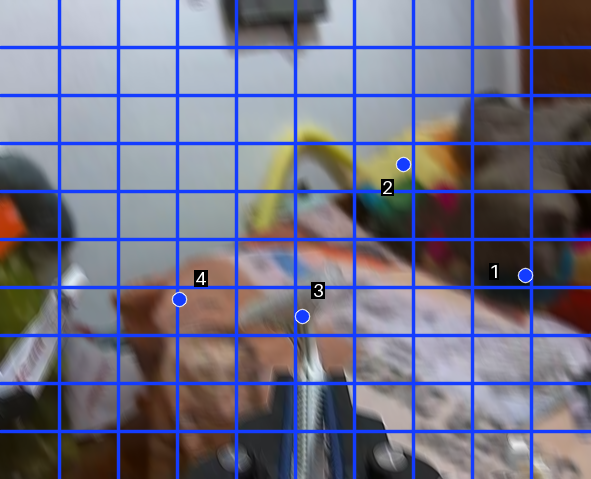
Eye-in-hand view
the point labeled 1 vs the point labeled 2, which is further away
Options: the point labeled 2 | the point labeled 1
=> the point labeled 2
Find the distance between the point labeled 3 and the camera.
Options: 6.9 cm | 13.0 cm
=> 13.0 cm
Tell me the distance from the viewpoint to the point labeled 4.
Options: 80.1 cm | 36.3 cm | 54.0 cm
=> 54.0 cm
